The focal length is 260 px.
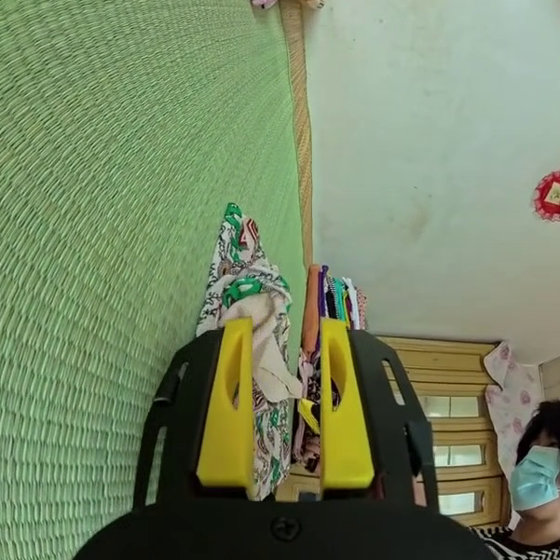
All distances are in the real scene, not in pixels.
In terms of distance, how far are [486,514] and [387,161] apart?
2994mm

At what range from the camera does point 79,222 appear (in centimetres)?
12.1

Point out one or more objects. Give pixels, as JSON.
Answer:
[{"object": "patterned short sleeve", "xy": [245, 294]}]

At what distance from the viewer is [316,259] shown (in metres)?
1.783

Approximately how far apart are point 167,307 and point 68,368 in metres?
0.107

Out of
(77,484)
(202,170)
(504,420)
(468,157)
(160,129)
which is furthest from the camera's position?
(504,420)

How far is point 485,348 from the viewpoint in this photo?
220.3cm

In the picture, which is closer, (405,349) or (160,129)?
(160,129)

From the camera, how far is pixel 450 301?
1.879m

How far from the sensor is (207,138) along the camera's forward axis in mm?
257

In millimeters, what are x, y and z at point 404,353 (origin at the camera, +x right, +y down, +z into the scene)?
(1237, 690, 2344)

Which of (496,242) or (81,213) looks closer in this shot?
(81,213)

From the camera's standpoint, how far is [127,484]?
12.9 centimetres

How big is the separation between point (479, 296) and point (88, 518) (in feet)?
7.788

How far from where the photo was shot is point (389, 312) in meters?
2.183

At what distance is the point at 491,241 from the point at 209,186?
5.656ft

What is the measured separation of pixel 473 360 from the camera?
2.169m

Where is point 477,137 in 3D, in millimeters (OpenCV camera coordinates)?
(839, -665, 876)
